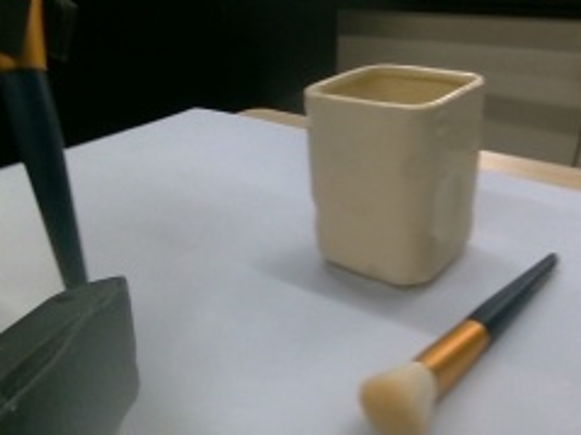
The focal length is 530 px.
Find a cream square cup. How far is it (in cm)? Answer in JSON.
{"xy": [395, 115], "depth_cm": 25.3}
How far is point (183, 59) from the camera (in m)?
1.055
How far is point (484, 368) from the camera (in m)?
0.250
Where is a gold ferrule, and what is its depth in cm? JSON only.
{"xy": [450, 353], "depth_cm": 23.5}
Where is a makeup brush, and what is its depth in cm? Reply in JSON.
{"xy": [402, 394], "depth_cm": 20.3}
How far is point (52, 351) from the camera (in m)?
0.067
